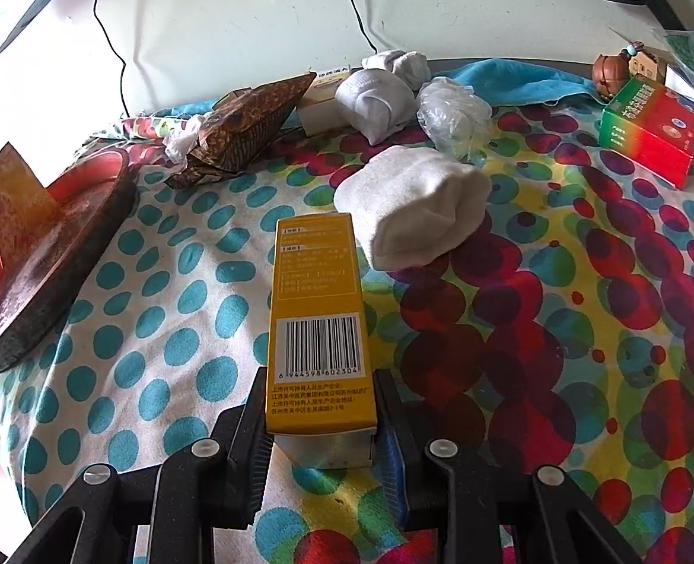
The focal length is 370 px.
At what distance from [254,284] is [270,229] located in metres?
0.047

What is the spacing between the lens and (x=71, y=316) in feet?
0.678

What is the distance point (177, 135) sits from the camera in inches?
12.53

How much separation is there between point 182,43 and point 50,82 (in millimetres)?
371

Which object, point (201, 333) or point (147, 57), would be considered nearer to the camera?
point (201, 333)

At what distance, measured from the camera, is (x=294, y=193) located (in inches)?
9.77

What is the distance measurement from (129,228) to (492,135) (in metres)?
0.300

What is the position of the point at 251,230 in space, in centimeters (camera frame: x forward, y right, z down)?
(23.4, -6.3, -3.5)

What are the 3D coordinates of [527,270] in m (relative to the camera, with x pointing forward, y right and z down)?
(0.157, 0.085, -0.006)

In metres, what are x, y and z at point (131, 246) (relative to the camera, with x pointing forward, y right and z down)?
(0.261, -0.176, -0.030)

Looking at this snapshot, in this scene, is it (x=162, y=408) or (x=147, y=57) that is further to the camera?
(x=147, y=57)

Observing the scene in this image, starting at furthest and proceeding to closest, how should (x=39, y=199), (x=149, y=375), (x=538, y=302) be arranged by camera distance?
1. (x=39, y=199)
2. (x=149, y=375)
3. (x=538, y=302)

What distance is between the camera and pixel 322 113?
28.1cm

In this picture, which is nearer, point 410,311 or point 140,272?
point 410,311

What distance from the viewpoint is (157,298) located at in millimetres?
217

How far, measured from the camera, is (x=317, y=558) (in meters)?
0.105

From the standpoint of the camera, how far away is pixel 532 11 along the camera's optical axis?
282 mm

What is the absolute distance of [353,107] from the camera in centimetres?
24.1

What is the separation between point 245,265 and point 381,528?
0.161 metres

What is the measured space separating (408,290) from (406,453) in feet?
0.335

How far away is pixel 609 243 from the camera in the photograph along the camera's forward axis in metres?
0.153

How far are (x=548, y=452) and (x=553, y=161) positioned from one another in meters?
0.177

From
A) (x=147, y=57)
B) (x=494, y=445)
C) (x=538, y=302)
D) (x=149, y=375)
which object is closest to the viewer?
(x=494, y=445)
